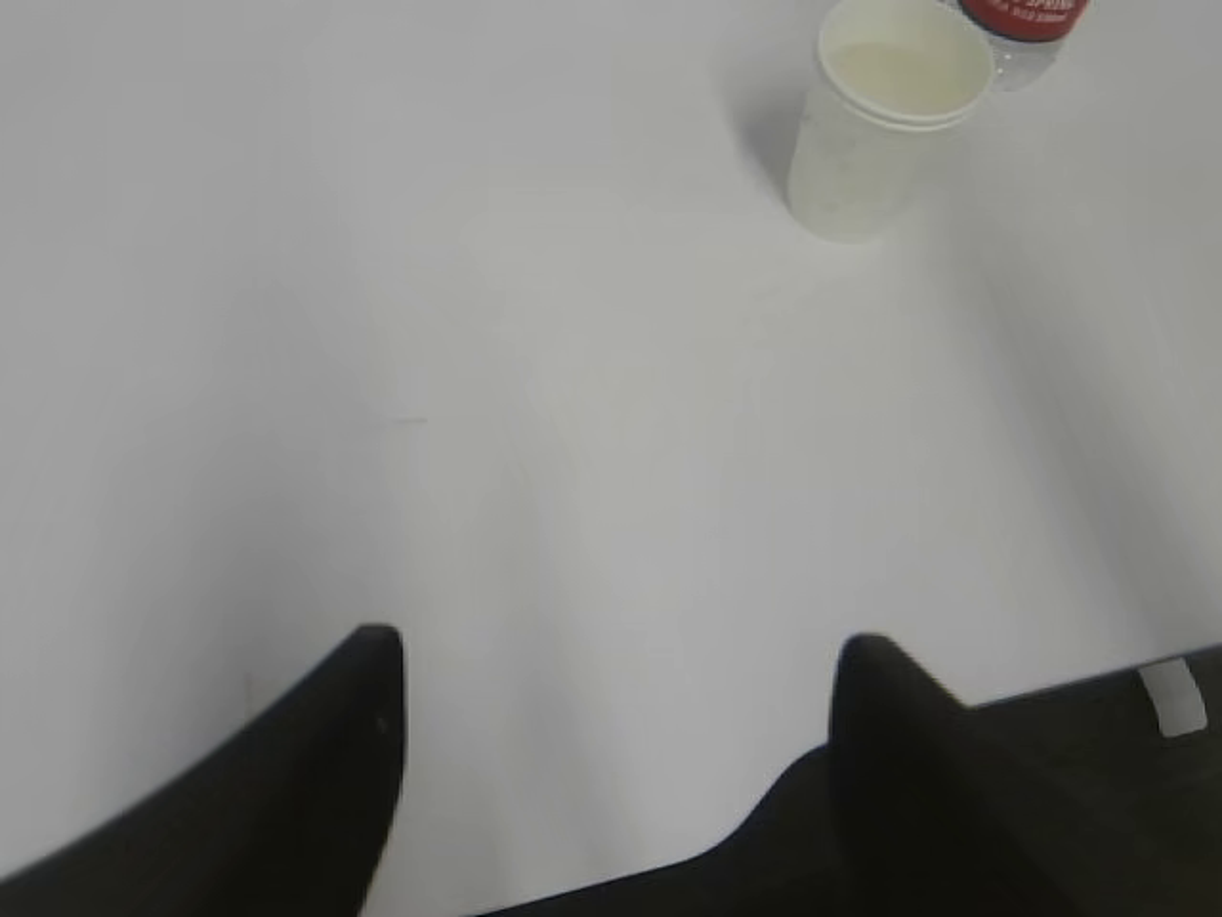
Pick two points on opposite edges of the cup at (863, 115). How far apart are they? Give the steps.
Physical size: about 5.7 cm
Endpoints: (806, 103), (948, 133)
Apparent size = sqrt((948 - 806)^2 + (133 - 103)^2) = 145 px
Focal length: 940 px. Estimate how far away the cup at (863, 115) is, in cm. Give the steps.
Depth = focal length * physical size / apparent size = 940 * 5.7 / 145 = 37.0 cm
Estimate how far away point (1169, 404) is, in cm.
40.2
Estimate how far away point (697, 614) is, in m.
0.34
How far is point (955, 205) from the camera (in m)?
0.45
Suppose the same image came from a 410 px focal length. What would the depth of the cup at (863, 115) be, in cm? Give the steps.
Depth = focal length * physical size / apparent size = 410 * 5.7 / 145 = 16.1 cm
